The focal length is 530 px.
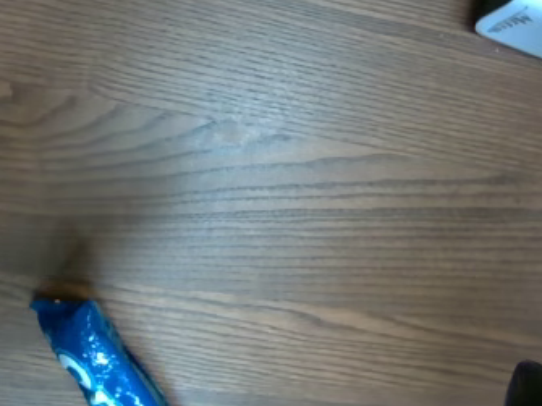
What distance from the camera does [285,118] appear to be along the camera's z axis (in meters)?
0.372

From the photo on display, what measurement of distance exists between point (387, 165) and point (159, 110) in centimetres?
17.0

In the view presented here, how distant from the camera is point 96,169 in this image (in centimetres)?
34.1

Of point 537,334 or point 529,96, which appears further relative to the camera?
point 537,334

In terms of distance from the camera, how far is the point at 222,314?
376 millimetres

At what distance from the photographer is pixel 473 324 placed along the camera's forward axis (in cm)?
43.2

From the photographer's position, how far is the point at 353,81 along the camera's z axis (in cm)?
38.2

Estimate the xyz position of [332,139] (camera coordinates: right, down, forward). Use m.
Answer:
(0.043, -0.045, 0.383)

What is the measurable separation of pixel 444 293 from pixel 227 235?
0.587ft

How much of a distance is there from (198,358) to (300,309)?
0.270ft

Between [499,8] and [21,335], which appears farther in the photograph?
[499,8]

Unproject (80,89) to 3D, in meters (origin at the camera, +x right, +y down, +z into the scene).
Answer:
(-0.125, -0.074, 0.333)

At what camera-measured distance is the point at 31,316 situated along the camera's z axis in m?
0.340

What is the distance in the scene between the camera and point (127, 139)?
344 mm

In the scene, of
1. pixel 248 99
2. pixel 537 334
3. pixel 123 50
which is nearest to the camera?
pixel 123 50

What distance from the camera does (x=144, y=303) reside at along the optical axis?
0.360 metres

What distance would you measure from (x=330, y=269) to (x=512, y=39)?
0.691ft

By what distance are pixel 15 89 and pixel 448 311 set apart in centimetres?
35.5

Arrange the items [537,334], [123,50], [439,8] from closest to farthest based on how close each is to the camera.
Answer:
[123,50], [439,8], [537,334]

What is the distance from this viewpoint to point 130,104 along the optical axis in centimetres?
34.2

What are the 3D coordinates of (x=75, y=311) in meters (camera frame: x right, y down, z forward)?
(-0.126, 0.070, 0.326)

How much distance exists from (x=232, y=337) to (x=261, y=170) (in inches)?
4.81

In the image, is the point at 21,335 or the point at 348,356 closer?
the point at 21,335
